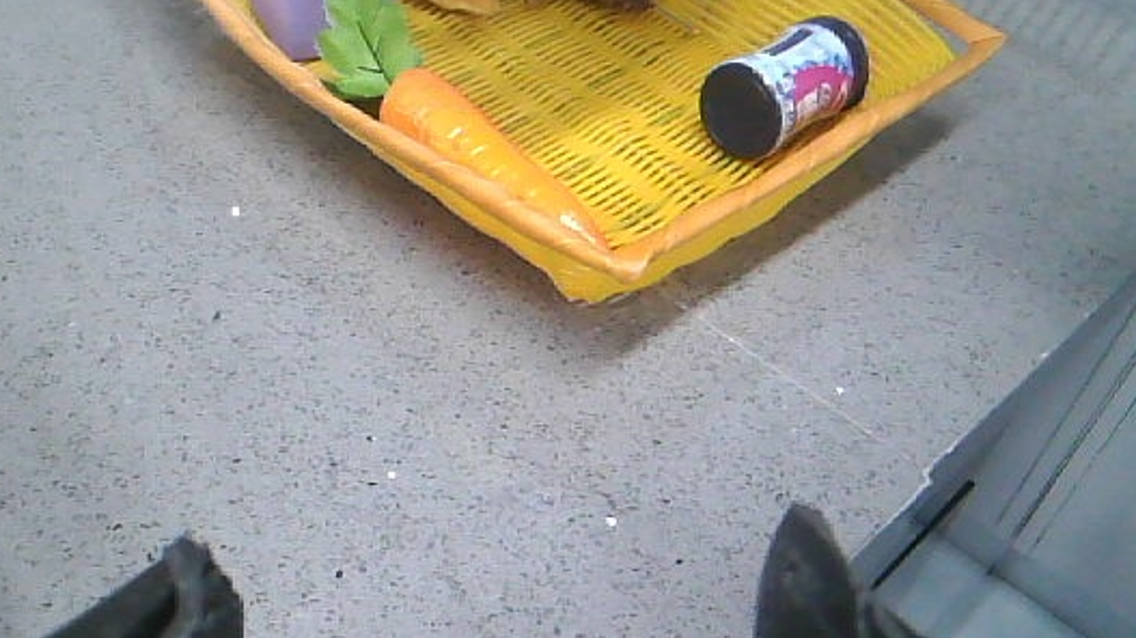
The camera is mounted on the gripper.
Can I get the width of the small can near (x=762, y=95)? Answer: ~0.041 meters
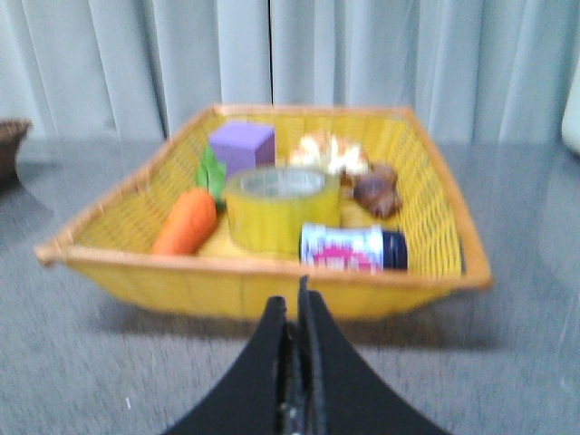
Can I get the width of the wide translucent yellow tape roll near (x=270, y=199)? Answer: ~0.103 meters
